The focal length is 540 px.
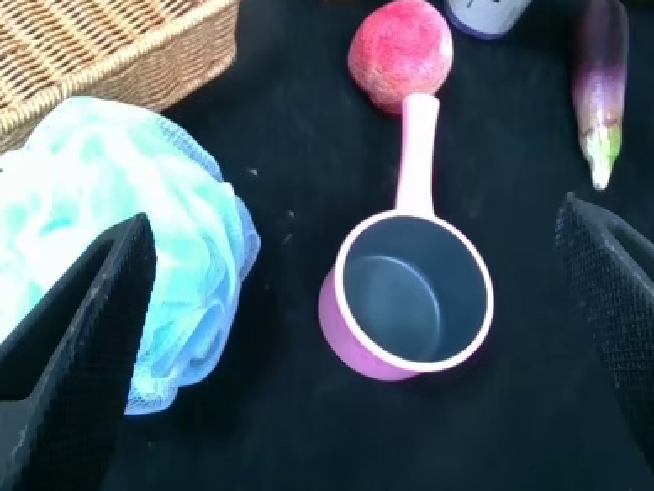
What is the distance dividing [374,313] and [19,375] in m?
0.263

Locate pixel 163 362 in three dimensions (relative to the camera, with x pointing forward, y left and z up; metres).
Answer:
(0.219, 0.066, -0.047)

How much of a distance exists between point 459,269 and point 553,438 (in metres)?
0.120

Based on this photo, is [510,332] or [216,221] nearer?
[216,221]

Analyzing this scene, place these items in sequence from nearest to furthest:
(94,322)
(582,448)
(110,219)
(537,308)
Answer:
(94,322) → (110,219) → (582,448) → (537,308)

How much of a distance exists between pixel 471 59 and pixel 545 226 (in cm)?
14.6

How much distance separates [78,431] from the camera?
0.081m

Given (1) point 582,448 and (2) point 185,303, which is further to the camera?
(1) point 582,448

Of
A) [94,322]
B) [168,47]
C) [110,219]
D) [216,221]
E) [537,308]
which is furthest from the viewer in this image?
[537,308]

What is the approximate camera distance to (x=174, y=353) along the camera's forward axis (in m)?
0.220

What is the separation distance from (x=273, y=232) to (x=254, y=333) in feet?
0.209

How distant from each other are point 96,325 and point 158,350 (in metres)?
0.134

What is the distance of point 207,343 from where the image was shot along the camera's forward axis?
0.772ft

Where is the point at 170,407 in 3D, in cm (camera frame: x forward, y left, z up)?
(28.1, 8.2, -8.5)

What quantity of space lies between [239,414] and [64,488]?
220 millimetres

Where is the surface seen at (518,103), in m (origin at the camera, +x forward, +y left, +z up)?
(0.427, -0.149, 0.111)

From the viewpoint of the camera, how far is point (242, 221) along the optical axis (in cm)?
27.5

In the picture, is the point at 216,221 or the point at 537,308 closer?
the point at 216,221

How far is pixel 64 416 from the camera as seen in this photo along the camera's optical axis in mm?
76

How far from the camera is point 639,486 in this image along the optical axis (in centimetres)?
33.2

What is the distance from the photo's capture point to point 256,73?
37.5 centimetres

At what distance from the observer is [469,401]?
0.325 meters

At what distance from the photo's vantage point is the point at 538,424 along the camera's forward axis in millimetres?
330
